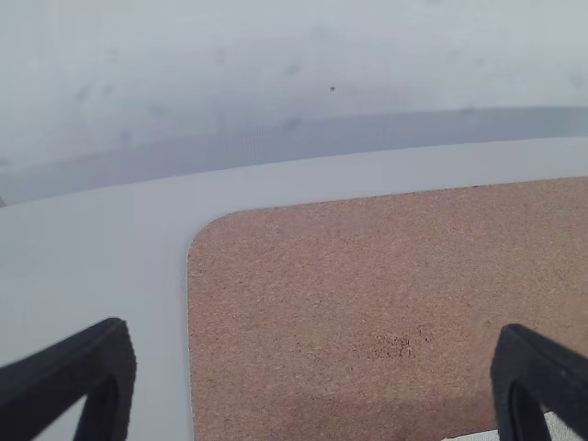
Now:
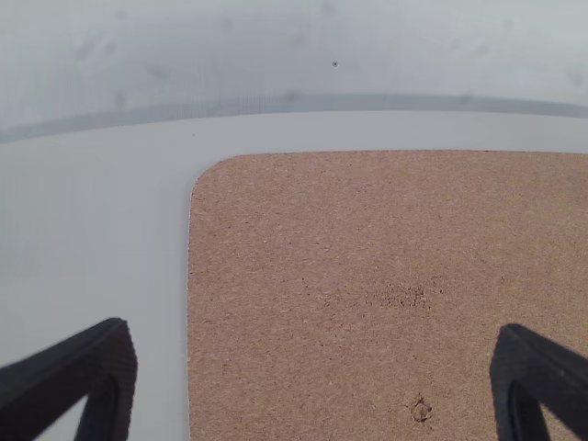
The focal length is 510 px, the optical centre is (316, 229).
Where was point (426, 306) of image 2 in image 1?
[412, 355]
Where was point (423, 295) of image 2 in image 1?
[408, 345]
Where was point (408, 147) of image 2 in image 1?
[396, 191]
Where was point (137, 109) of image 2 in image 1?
[142, 146]
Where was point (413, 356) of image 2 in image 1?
[399, 405]
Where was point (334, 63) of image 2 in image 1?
[332, 88]
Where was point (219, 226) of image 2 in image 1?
[215, 287]
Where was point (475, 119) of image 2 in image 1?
[465, 153]
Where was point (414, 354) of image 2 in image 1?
[400, 402]
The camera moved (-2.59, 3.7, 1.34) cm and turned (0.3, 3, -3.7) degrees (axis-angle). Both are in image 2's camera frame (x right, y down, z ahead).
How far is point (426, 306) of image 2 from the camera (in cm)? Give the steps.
In image 1: (412, 355)
Lens distortion: too large to triangulate
Depth ≈ 28.7 cm
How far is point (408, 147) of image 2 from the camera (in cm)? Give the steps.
In image 1: (396, 191)
Lens distortion: small
Without the rotation = (396, 191) rotated by (-0.3, -3, 3.7) degrees = (371, 198)
Parallax in y = 198 - 147 = 51 px
Pixels from centre = 198 - 229 = -31 px
Depth = (focal length * move down - pixels from centre * move ahead) / parallax = (510 * 3.7 - (-31) * 1.34) / 51 = (1887 - (-41.54)) / 51 = 1928.54 / 51 = 37.8 cm
